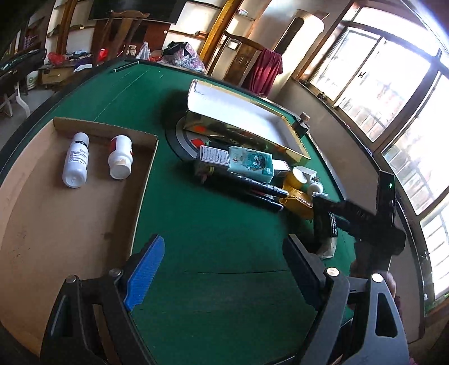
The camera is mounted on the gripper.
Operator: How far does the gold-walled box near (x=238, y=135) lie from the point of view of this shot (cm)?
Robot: 33.4 centimetres
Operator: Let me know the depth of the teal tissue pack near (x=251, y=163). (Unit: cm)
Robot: 27.5 centimetres
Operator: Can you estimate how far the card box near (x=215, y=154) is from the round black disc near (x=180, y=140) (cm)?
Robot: 8.2 centimetres
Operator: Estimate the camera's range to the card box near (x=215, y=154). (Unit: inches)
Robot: 10.1 inches
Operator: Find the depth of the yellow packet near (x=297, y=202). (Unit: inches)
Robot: 11.5 inches
